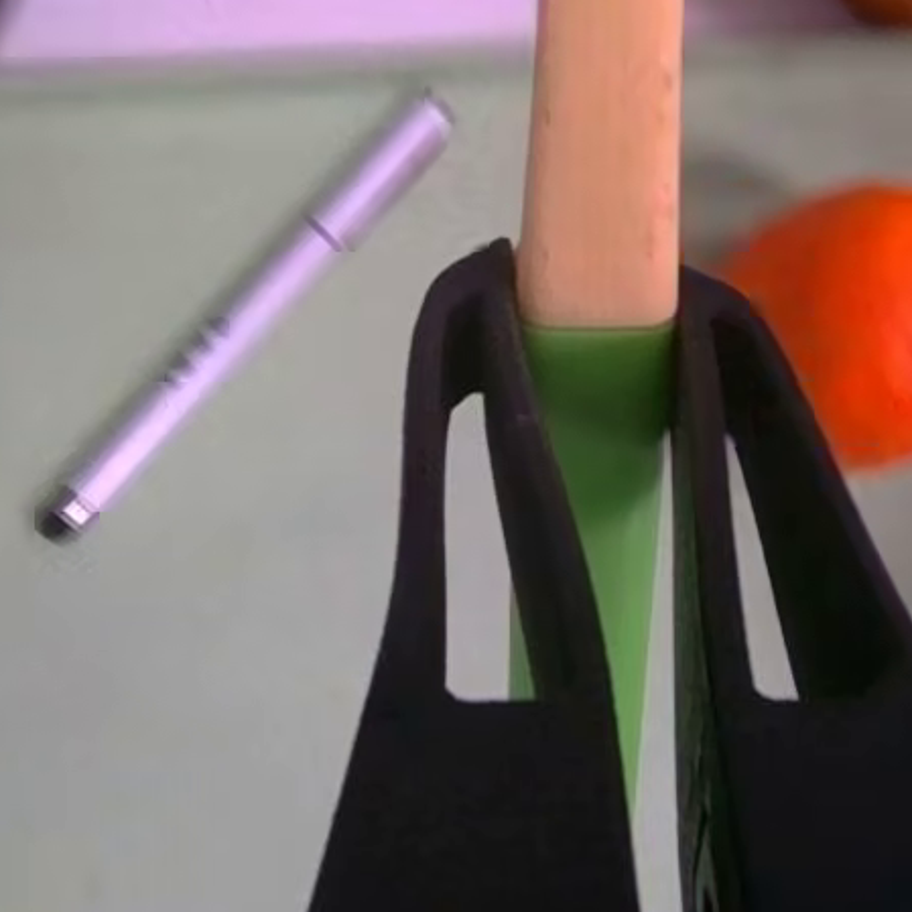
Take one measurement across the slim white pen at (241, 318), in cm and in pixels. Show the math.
Real size ~ 13.9 cm
Opposite edges: (41, 533), (441, 106)
Apparent size = sqrt((441 - 41)**2 + (533 - 106)**2) = 585 px
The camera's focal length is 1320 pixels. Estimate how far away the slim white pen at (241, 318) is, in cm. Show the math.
Depth = focal length * real size / apparent size = 1320 * 13.9 / 585 = 31.4 cm
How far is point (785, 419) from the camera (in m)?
0.101
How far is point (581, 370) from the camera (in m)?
0.112
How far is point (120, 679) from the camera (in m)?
0.293
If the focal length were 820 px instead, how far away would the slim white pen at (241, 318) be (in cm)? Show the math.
Depth = focal length * real size / apparent size = 820 * 13.9 / 585 = 19.5 cm
